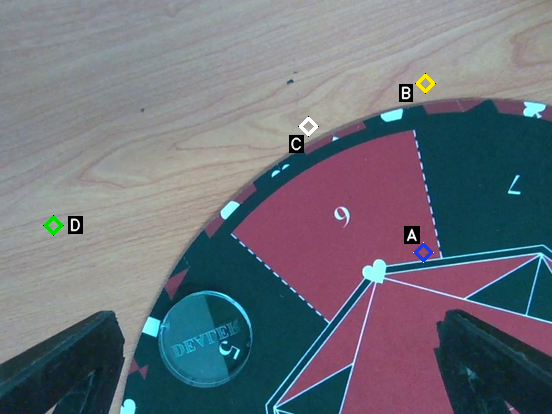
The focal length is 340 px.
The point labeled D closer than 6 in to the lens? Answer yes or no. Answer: No
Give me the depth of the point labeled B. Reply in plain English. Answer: Close to 9.1 in.
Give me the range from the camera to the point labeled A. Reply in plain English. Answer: I'd say 8.8 in.
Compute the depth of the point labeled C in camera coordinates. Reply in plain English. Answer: Looks like 9.1 in.
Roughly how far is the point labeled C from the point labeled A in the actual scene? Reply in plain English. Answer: They're about 4.5 in apart.
